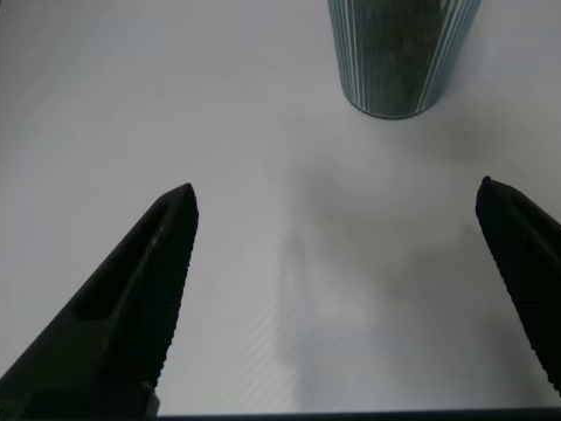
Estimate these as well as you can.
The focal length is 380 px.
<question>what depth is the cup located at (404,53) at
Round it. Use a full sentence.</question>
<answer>By my estimate, the cup located at (404,53) is 19 cm from the camera.</answer>
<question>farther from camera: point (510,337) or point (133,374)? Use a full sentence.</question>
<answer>Comparing how far point (510,337) and point (133,374) are from the camera, the farther is point (510,337).</answer>
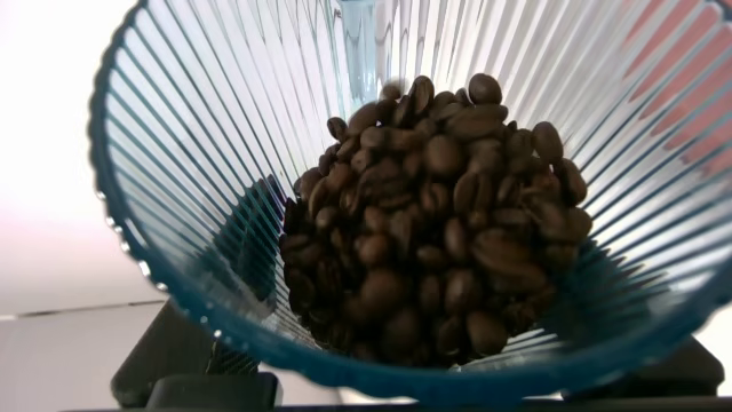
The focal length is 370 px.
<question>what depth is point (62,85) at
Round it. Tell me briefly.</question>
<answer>By my estimate, point (62,85) is 27 cm from the camera.</answer>
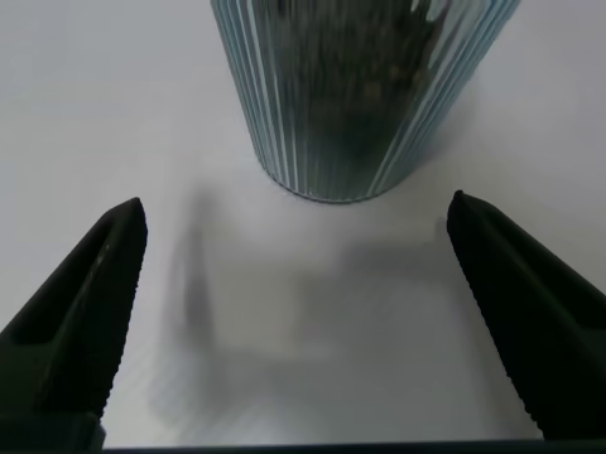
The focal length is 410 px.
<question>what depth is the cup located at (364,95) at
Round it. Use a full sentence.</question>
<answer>By my estimate, the cup located at (364,95) is 10 cm from the camera.</answer>
